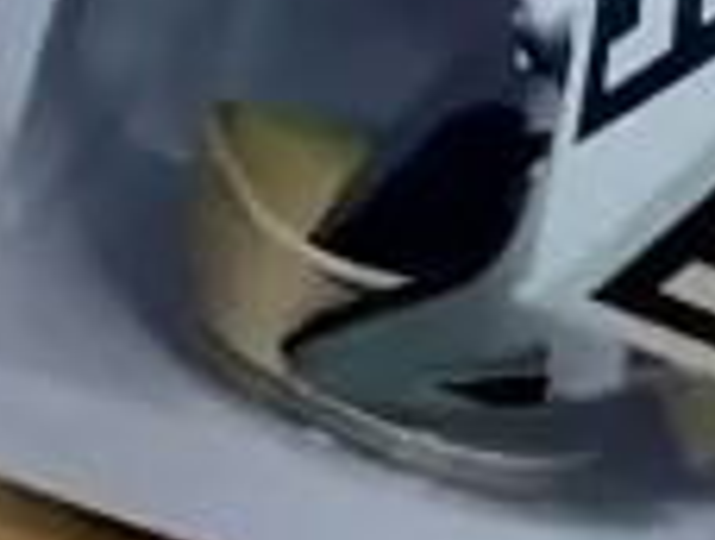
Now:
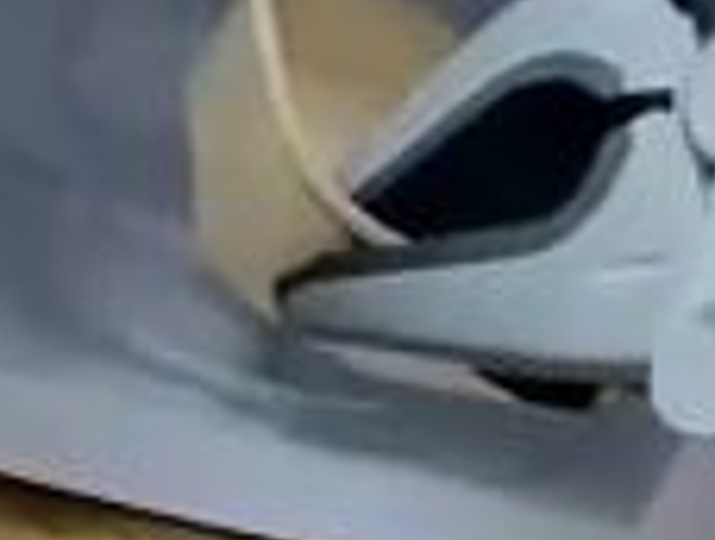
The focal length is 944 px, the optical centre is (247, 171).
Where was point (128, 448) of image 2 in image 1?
[238, 494]
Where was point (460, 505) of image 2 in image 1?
out of view
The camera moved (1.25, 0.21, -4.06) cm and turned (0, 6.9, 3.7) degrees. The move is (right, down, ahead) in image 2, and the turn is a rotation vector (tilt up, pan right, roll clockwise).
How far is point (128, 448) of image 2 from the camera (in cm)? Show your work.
In image 1: (238, 494)
Lens distortion: too large to triangulate
Depth: about 29.9 cm
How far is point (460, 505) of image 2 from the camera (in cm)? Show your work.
In image 1: out of view, so can't triangulate
Depth: about 31.6 cm
